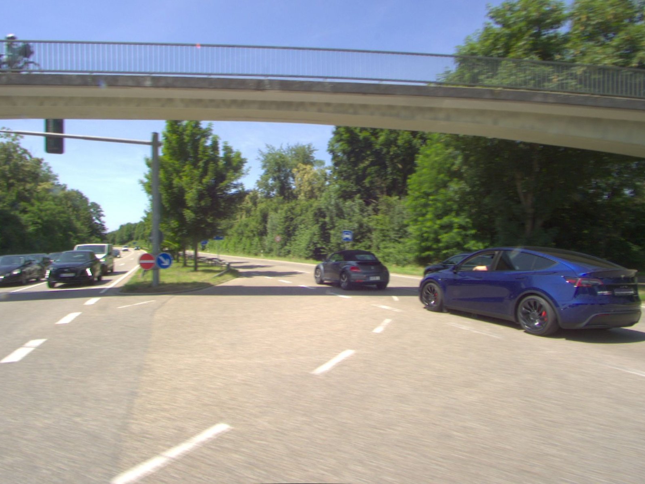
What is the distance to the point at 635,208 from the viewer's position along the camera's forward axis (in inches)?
1069

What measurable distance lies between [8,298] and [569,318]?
15463 mm

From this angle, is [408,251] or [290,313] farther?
[408,251]

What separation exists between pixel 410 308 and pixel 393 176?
2365cm

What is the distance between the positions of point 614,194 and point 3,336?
3145 centimetres

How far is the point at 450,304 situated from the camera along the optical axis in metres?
9.56

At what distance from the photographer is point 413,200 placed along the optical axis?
27144 millimetres

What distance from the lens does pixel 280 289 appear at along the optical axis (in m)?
15.0

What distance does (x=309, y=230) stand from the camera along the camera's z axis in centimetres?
4378

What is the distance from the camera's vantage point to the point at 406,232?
30445 mm

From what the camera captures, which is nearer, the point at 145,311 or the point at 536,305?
the point at 536,305

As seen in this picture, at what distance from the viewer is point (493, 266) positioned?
30.1 feet

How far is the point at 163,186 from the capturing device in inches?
824

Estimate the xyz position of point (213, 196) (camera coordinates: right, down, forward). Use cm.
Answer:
(-612, -243, 2182)

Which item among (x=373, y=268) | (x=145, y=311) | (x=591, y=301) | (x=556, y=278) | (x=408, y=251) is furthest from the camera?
(x=408, y=251)

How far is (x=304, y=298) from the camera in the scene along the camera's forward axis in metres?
12.3

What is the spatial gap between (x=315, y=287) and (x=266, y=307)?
5979mm

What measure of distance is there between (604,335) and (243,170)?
20.4 m

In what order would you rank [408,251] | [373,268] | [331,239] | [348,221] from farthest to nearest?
[331,239] > [348,221] > [408,251] > [373,268]

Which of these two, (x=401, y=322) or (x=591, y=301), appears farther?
(x=401, y=322)

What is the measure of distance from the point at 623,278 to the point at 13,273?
2173 cm

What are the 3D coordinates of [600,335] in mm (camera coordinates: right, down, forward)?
(5197, 1687, 7689)

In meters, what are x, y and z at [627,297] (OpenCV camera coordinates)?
(4.96, 0.87, 6.73)
